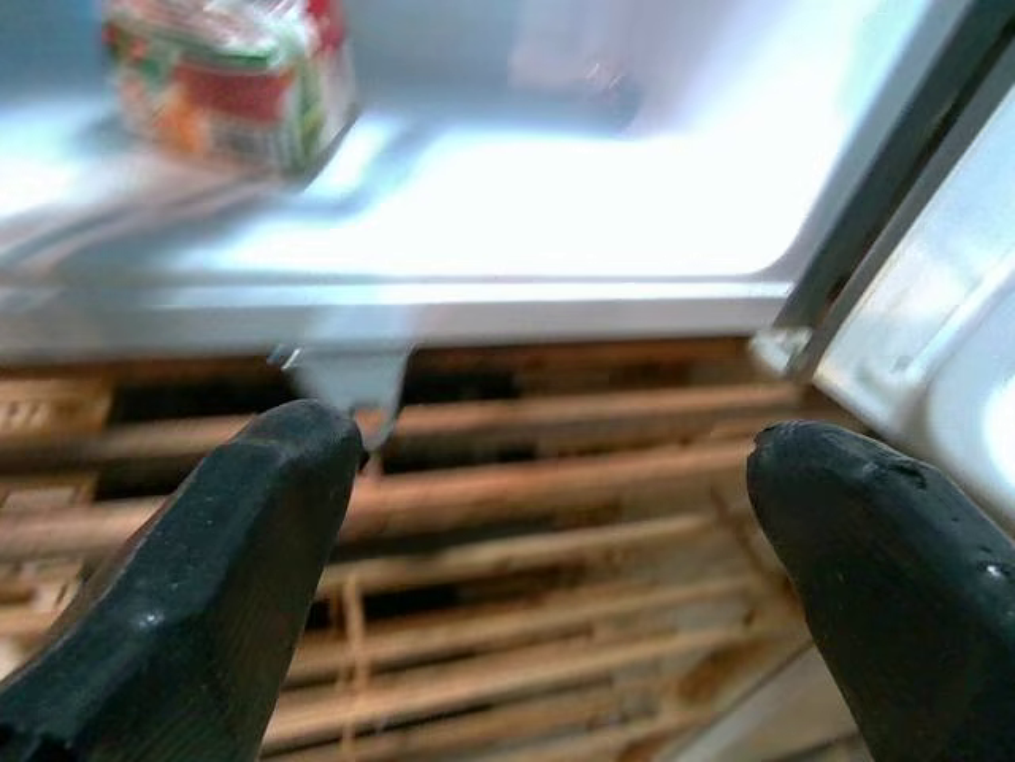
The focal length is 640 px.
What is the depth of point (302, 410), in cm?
9.4
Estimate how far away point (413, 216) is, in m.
0.236
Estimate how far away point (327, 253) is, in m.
0.211
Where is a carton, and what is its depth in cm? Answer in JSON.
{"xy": [230, 81], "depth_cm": 22.7}
